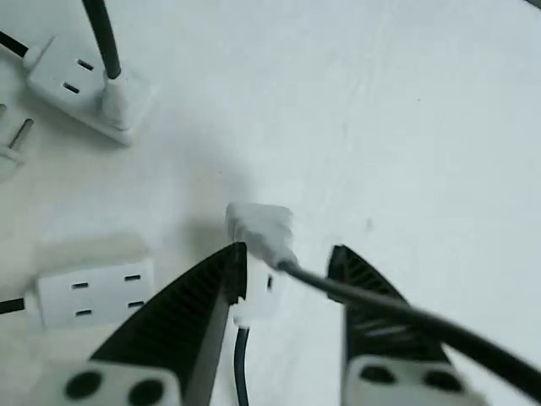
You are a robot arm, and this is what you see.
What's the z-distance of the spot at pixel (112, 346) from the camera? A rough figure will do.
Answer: around 8 cm
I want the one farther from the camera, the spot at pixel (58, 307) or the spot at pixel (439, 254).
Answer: the spot at pixel (439, 254)
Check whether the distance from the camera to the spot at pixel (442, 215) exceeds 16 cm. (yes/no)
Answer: yes
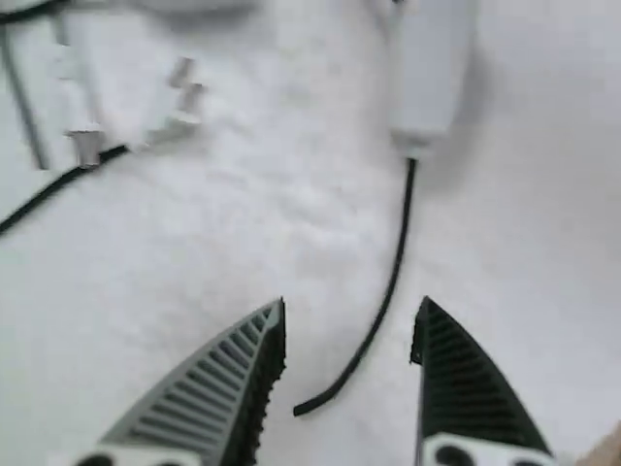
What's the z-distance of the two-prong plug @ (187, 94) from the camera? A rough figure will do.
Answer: around 17 cm
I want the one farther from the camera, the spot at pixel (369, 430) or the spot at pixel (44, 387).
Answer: the spot at pixel (44, 387)
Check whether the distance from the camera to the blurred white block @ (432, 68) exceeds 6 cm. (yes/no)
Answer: yes
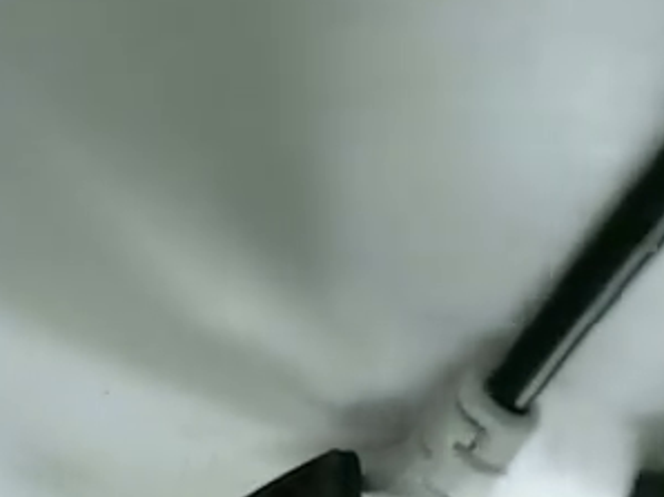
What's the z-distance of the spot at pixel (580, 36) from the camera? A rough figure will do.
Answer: around 7 cm
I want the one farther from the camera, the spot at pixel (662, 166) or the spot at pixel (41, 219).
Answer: the spot at pixel (41, 219)
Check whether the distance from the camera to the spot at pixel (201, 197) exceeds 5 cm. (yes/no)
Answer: yes
